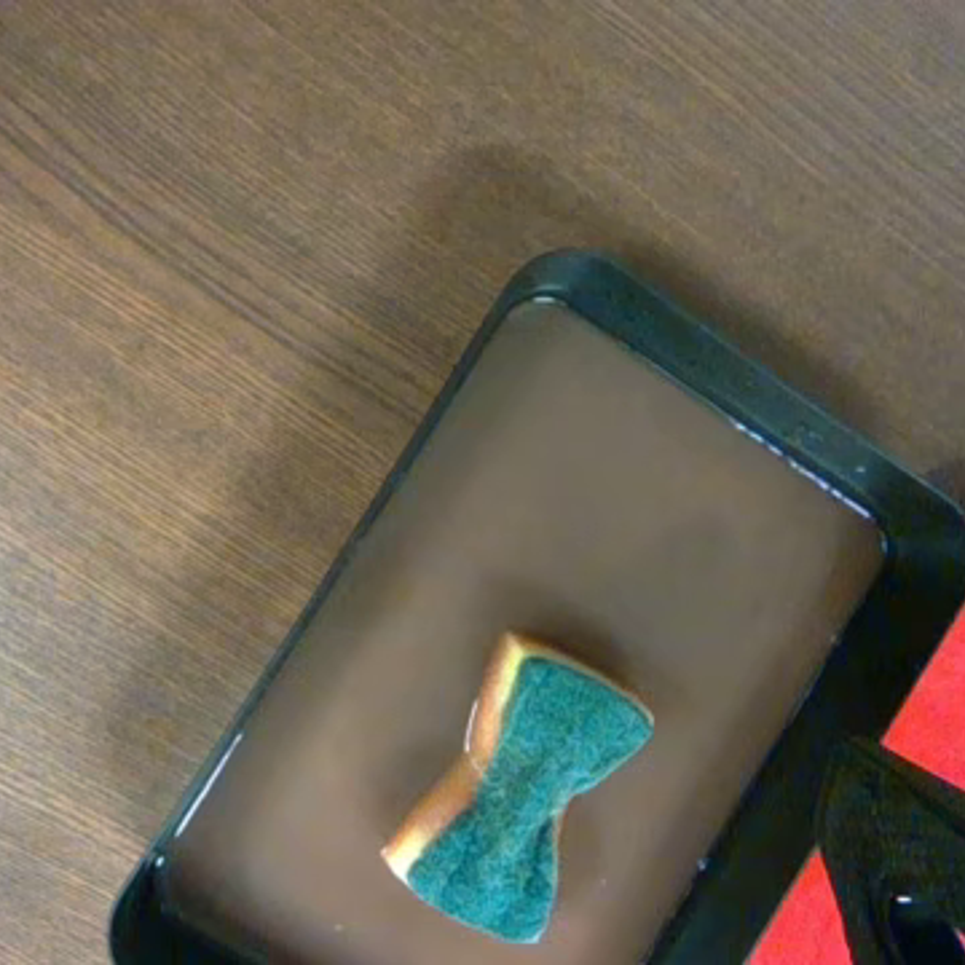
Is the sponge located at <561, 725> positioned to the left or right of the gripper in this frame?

Pretty sure it's right.

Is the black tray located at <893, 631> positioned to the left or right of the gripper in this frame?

Pretty sure it's right.

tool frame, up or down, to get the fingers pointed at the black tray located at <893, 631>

Go down.

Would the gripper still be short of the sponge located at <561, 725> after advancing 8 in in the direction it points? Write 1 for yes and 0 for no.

0

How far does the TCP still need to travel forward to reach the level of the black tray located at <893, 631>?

About 0.188 m along the axis.

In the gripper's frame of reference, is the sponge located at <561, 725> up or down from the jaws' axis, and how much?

The gripper should go 0.124 m down.

